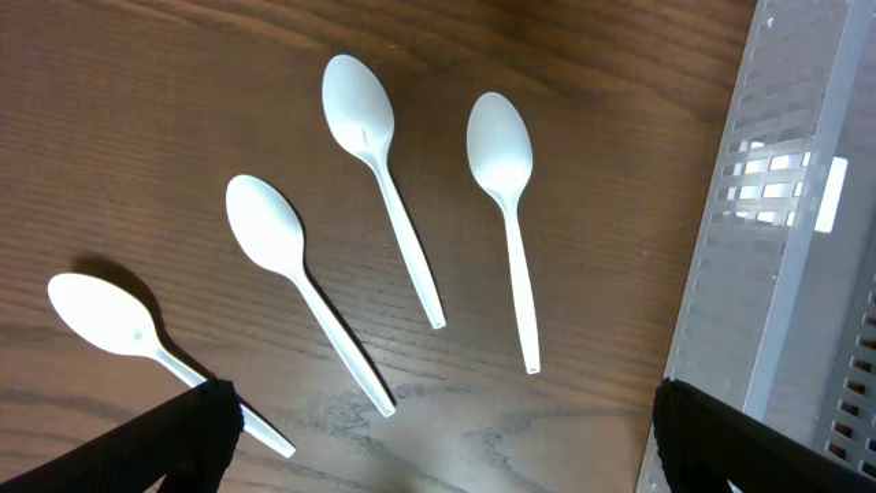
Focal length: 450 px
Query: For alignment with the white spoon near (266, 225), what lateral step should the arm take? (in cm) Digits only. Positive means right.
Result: -10.2
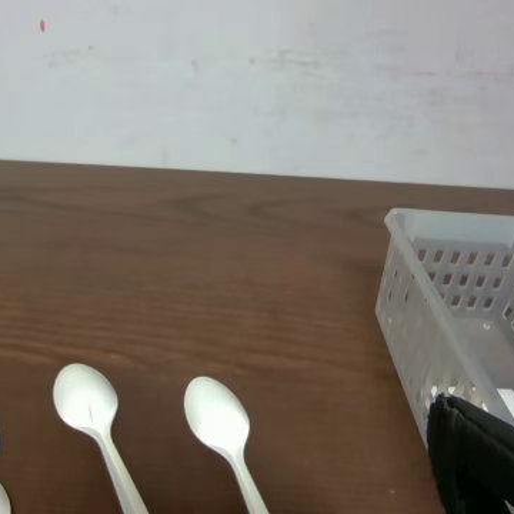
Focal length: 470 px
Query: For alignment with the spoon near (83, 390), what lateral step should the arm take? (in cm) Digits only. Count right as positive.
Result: -7.8
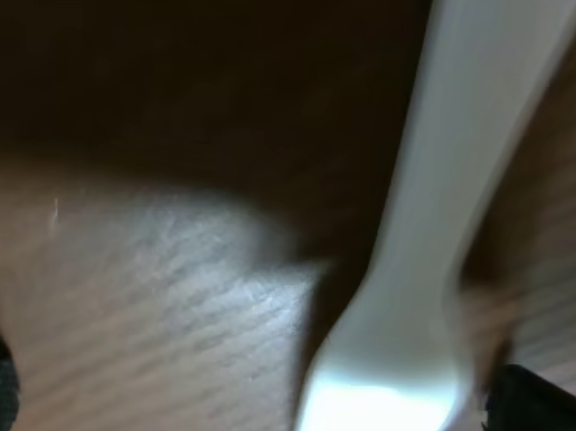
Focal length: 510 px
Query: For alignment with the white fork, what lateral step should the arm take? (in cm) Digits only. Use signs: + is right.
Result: 2.7
